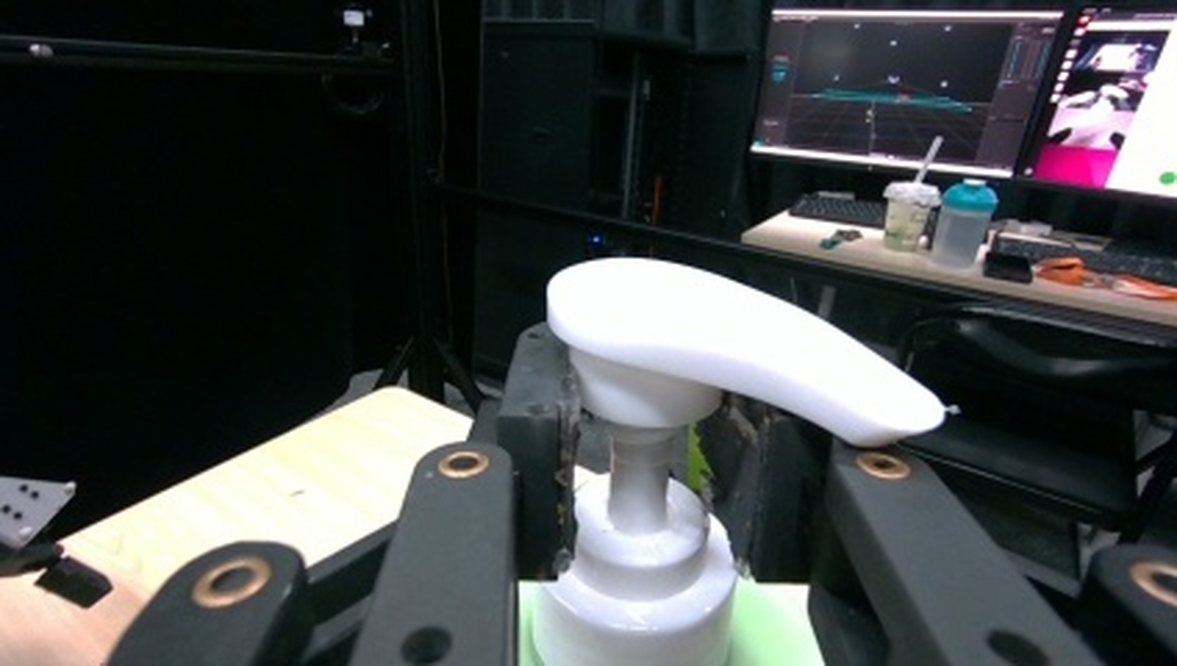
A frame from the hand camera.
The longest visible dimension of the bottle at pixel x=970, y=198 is 15.9 centimeters.
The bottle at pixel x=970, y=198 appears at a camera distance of 110.1 centimeters.
